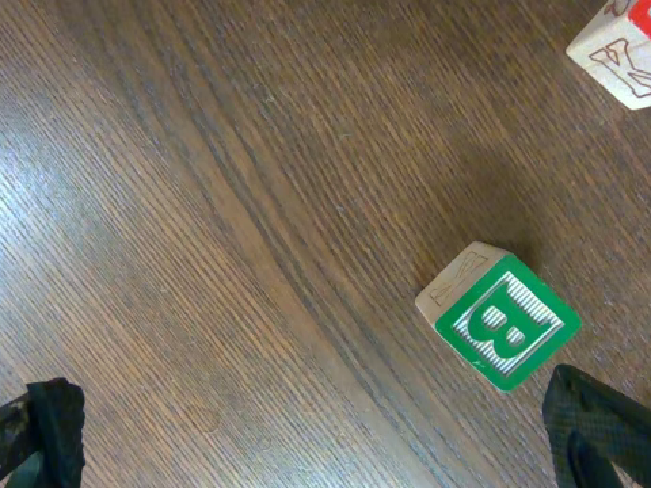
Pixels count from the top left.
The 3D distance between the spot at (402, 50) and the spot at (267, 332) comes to 13 centimetres.
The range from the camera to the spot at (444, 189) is 18 centimetres.
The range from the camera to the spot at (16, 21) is 18 centimetres.
